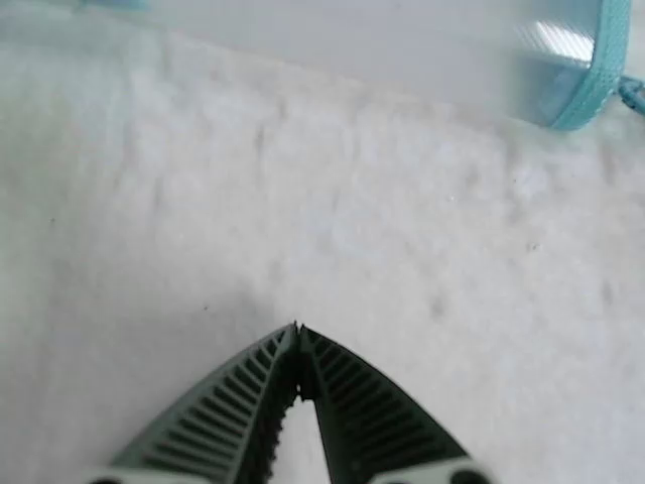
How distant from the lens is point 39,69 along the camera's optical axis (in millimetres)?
170

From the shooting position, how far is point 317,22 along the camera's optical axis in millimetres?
185

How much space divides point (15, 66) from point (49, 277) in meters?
0.082

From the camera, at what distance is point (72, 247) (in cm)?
15.8

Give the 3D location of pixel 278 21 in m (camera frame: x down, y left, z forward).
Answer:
(-0.085, 0.013, 0.183)

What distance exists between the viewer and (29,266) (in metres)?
0.154

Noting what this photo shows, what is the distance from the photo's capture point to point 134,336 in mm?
158

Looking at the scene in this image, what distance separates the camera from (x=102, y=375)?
0.156m

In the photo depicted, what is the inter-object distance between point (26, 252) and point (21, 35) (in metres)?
0.082

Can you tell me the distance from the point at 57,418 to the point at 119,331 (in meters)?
0.034

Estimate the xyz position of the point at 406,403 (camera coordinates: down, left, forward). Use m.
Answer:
(0.035, -0.020, 0.097)

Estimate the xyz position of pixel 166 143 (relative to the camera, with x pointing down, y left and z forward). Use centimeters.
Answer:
(-3.5, 5.5, 17.3)

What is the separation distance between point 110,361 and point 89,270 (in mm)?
32

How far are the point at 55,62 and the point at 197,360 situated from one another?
121 mm

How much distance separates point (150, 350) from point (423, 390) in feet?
0.317

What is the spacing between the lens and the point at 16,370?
154mm

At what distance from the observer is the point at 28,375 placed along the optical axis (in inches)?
6.10

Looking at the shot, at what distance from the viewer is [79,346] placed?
0.515 feet
